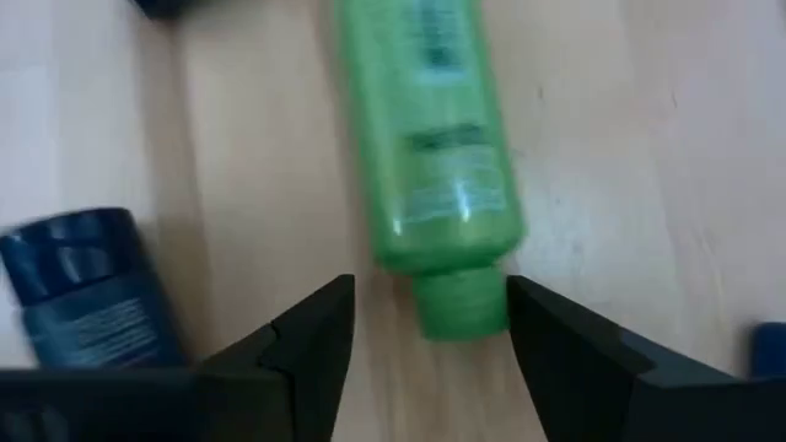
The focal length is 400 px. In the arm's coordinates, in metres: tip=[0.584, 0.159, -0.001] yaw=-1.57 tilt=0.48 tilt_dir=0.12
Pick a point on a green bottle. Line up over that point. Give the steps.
Green bottle: at (443, 208)
Going straight down, the gripper lands at: (431, 291)
Gap right in the picture ≈ 0.002 m
Gap up in the picture ≈ 0.019 m
Picture right, in the arm's axes = (cos(yaw), sin(yaw)) = (cos(-1.57), sin(-1.57)) = (0.001, -1.000)
Picture up, in the arm's axes = (-sin(yaw), cos(yaw)) = (1.000, 0.001)
Move = gap right × picture right + gap up × picture up = 0.002 × (0.001, -1.000) + 0.019 × (1.000, 0.001) = (0.019, -0.002) m
New position = tip + move = (0.584, 0.159) + (0.019, -0.002) = (0.603, 0.157) m
Distance to move = √(0.019² + (-0.002)²) = 0.019 m
Lined up before the move (within 0.02 m)? 0.019 < 0.02, so yes
